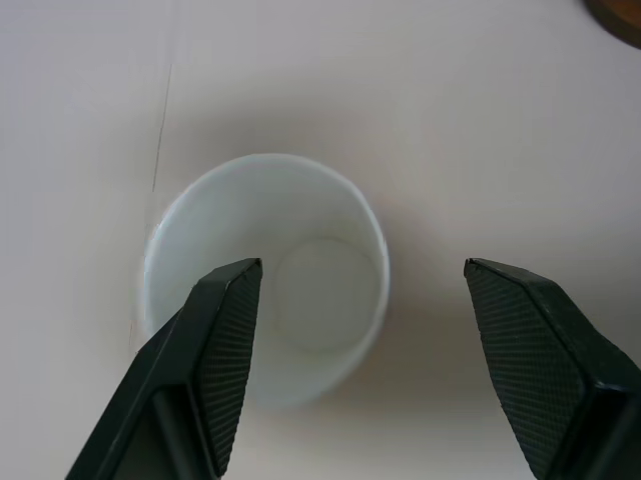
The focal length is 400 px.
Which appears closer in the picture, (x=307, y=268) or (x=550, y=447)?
(x=550, y=447)

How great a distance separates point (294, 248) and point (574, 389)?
0.433 ft

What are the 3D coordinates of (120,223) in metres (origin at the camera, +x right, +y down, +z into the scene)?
(-0.116, -0.011, 0.229)

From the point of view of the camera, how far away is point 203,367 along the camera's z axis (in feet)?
0.206

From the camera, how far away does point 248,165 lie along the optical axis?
0.414 ft

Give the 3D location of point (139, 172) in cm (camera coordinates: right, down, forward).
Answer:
(-10.6, -4.1, 23.1)

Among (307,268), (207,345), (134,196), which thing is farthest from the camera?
(134,196)

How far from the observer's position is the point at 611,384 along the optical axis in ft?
0.188

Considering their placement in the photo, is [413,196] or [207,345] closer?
[207,345]

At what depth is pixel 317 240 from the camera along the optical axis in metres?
0.181

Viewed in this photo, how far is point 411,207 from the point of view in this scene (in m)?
0.180

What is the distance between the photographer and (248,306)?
0.089 meters

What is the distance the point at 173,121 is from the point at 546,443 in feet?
0.757

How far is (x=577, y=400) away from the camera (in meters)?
0.060

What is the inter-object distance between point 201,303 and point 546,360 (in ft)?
0.202

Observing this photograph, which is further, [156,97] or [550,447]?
[156,97]

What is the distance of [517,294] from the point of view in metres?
0.077

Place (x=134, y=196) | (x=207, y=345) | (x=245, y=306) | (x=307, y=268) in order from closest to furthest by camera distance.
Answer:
(x=207, y=345) < (x=245, y=306) < (x=307, y=268) < (x=134, y=196)

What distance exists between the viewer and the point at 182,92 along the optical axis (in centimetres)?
23.2

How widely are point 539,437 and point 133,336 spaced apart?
19.9 cm

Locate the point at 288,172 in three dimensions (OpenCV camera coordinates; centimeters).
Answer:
(-1.1, -2.4, 13.8)

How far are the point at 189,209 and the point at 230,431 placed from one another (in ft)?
0.244
